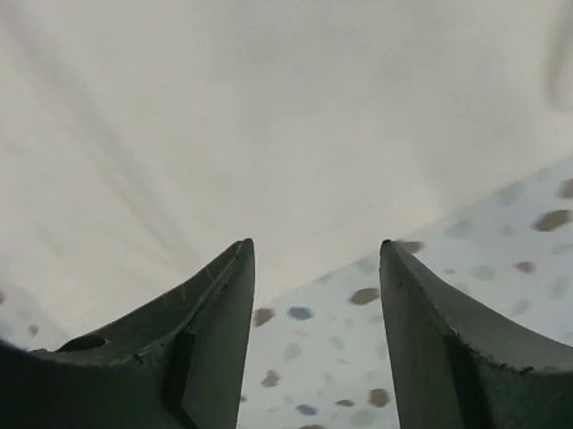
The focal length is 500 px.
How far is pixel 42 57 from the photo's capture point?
26.0 cm

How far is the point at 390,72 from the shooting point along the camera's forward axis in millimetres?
229

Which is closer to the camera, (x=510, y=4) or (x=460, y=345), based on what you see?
(x=460, y=345)

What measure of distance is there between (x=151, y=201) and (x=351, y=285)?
13.1 cm

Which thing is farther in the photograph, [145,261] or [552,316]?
[145,261]

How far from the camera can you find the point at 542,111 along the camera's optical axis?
8.82 inches

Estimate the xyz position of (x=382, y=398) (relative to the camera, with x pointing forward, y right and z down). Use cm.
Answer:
(36.2, 7.0, 13.4)

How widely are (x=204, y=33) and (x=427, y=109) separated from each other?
0.375ft

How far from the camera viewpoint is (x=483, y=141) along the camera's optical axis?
0.238 metres

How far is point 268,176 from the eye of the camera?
27.5 centimetres

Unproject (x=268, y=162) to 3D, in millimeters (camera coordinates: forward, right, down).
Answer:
(269, -10, -28)

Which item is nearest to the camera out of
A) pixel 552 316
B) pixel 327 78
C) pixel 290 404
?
pixel 327 78

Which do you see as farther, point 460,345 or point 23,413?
point 460,345

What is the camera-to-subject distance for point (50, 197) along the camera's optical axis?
314mm

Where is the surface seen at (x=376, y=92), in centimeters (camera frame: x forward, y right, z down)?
(23.5, 4.4, -5.9)

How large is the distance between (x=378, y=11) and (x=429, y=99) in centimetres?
4.8

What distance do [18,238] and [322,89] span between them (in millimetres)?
232

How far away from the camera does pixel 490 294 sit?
29.1 centimetres

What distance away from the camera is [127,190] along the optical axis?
0.980 feet

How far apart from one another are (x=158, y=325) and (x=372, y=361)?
0.929ft

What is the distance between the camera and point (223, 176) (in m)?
0.281

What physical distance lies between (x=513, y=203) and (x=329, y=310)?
0.437 ft

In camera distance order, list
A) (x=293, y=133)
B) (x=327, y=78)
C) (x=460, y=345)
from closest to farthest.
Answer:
1. (x=460, y=345)
2. (x=327, y=78)
3. (x=293, y=133)
